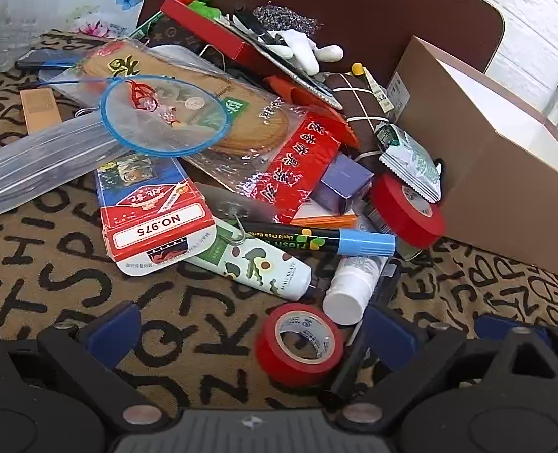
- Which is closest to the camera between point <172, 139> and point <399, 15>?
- point <172, 139>
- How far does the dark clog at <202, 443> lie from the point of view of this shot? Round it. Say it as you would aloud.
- no dark clog visible
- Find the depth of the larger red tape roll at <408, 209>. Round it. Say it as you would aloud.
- eleven inches
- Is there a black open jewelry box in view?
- no
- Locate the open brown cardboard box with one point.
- <524, 181>
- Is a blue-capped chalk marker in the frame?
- yes
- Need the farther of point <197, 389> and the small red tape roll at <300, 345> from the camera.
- the small red tape roll at <300, 345>
